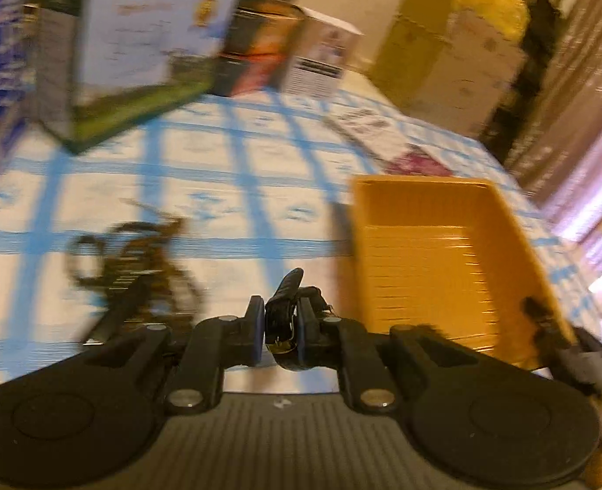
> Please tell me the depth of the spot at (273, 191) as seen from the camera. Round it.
40 cm
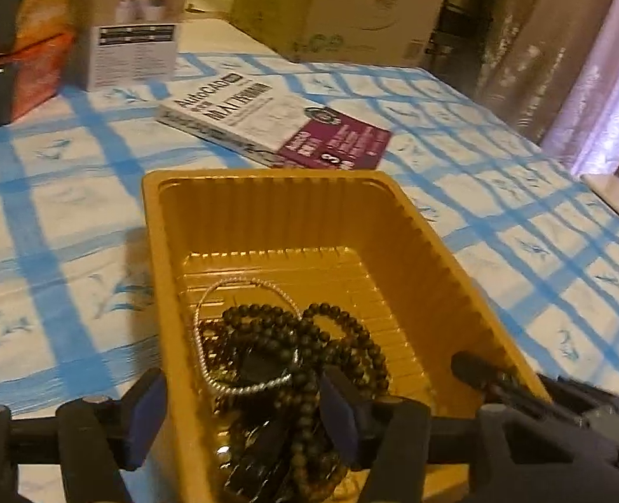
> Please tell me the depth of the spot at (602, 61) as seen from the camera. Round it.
134 cm
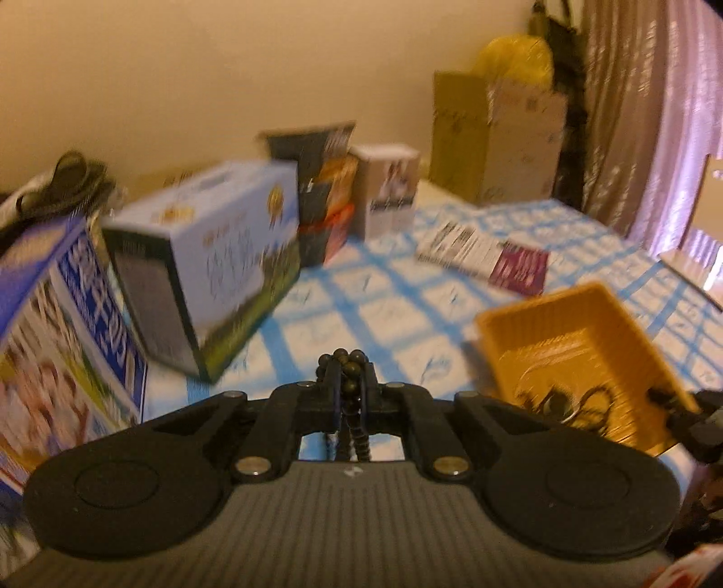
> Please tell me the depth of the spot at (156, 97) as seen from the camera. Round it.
80 cm
